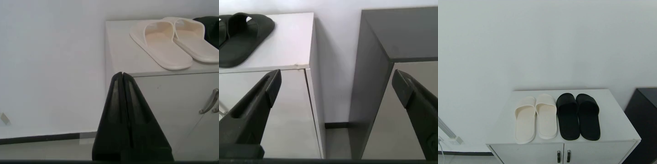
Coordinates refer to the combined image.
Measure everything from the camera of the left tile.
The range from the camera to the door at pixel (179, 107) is 39.7 centimeters.
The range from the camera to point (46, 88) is 68.5 centimeters.
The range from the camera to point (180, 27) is 39.1 centimeters.
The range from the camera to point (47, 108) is 76.9 centimeters.
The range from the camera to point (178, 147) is 58.8 centimeters.
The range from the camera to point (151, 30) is 37.2 centimeters.
